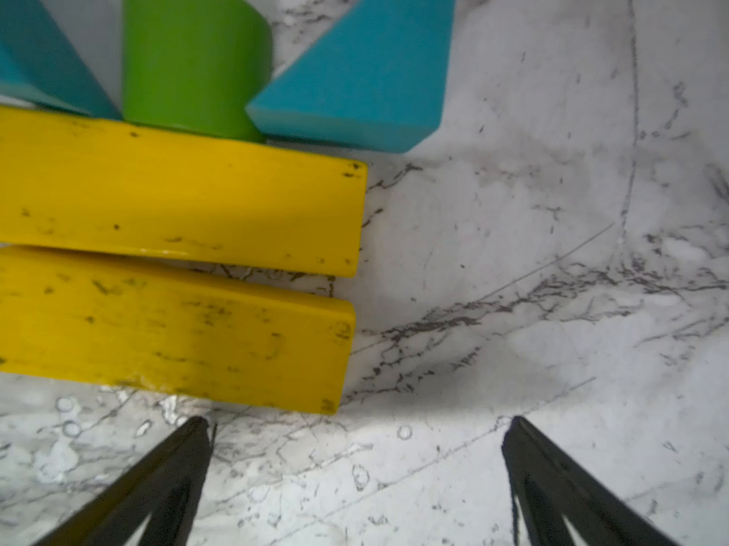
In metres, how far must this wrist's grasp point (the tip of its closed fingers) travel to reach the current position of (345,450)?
0.018

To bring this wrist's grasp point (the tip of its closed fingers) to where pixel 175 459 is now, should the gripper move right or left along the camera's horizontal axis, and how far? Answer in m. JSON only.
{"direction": "left", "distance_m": 0.048}

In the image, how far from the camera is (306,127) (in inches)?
2.82

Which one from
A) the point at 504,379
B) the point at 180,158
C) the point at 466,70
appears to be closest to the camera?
the point at 180,158

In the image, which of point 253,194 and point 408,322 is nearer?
point 253,194

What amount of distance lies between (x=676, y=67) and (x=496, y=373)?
0.113 meters

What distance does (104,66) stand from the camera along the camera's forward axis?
80 mm

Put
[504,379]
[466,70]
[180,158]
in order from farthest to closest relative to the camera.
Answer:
1. [504,379]
2. [466,70]
3. [180,158]

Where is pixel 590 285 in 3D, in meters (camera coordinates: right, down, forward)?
(0.081, 0.004, 0.111)

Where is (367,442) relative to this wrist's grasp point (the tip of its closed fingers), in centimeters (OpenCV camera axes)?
(0.2, 0.8, 1.4)

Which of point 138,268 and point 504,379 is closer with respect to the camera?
point 138,268

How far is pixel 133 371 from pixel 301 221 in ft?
0.188

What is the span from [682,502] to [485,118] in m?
0.173

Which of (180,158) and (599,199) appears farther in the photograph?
(599,199)

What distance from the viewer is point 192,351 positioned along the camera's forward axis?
0.266 feet

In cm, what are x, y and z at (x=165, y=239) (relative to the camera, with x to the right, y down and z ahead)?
(-4.9, -0.8, 7.5)

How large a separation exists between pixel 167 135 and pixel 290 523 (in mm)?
123

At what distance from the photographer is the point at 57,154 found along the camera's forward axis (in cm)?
6.8

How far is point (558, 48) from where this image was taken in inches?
3.77

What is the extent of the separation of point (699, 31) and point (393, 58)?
4.60 inches

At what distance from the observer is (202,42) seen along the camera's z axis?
68mm

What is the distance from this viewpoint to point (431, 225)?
10.0cm

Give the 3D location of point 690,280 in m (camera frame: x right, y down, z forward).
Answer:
(0.122, 0.002, 0.117)

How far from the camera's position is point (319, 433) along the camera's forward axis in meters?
0.107

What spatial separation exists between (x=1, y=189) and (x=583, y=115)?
6.35 inches

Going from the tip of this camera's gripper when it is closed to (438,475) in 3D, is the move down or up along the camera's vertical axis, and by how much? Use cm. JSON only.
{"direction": "down", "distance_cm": 2.2}

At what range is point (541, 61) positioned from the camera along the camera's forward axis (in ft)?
0.314
